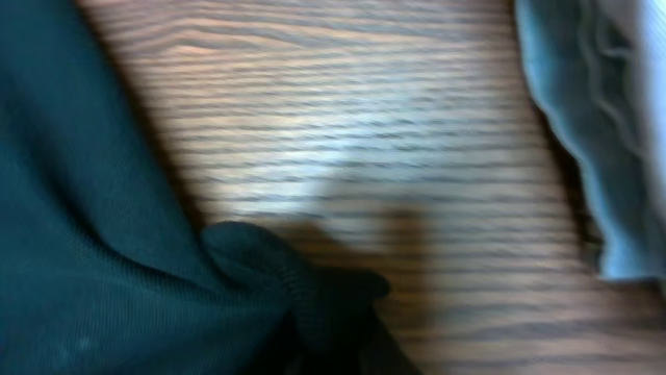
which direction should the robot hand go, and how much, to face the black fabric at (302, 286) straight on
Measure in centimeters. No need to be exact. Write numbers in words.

left: one centimetre / up: one centimetre

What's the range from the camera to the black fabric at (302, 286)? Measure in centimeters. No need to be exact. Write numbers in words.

nine centimetres

